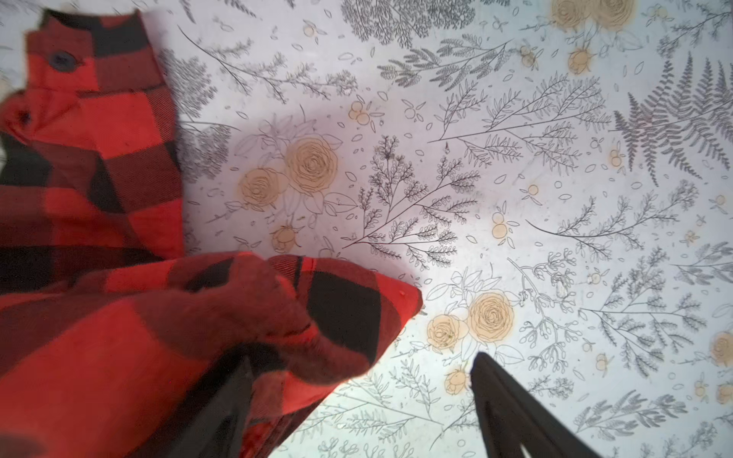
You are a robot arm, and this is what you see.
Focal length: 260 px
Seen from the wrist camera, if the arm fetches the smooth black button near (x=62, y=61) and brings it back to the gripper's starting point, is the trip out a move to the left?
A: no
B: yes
B: yes
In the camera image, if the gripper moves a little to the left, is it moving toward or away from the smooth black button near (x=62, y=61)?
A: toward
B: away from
A: toward
